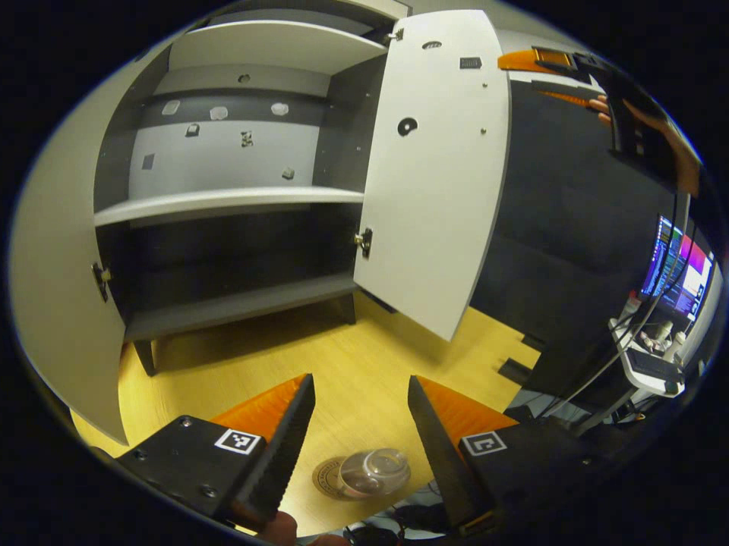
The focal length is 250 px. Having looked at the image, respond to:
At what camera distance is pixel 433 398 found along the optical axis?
0.112 metres

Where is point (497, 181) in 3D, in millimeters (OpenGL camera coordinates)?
(140, 111, -212)

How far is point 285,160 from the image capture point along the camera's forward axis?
0.532 meters

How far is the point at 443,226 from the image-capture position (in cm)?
27.7

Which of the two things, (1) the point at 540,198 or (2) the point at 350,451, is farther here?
(1) the point at 540,198

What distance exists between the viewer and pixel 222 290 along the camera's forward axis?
1.182ft

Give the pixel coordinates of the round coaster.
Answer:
(327, 481)

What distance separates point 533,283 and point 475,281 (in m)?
0.815

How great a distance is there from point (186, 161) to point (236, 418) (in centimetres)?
59.1

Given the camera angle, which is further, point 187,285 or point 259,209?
point 259,209

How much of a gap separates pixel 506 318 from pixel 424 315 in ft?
2.810

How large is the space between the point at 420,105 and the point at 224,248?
1.673 feet

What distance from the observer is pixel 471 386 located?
13.42 inches

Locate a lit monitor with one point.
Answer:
(678, 265)

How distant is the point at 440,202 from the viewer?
0.275 m

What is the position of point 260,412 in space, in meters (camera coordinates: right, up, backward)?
(-0.049, -0.075, -0.089)

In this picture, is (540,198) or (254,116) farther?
(540,198)

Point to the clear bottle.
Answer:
(376, 470)

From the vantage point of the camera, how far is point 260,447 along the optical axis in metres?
0.059

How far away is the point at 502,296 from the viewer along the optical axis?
947 millimetres

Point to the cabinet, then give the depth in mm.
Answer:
(238, 201), 268 mm
